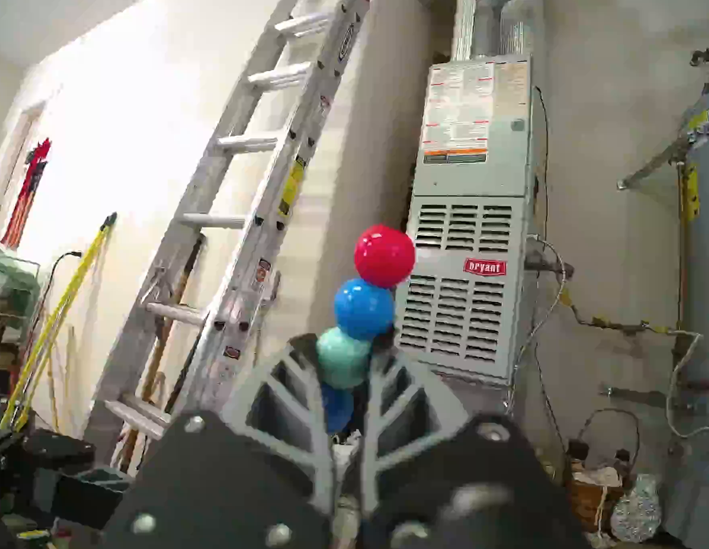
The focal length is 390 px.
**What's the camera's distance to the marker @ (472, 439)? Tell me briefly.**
There isn't a marker in this view.

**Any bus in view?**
No

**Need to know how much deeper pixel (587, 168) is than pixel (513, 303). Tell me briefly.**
Pixel (587, 168) is 0.66 metres farther back.

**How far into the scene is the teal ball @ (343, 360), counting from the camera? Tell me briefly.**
Maybe 0.10 metres.

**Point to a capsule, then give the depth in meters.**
I can't find the capsule in this picture.

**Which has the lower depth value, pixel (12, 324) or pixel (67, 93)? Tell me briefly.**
Pixel (12, 324) is nearer.

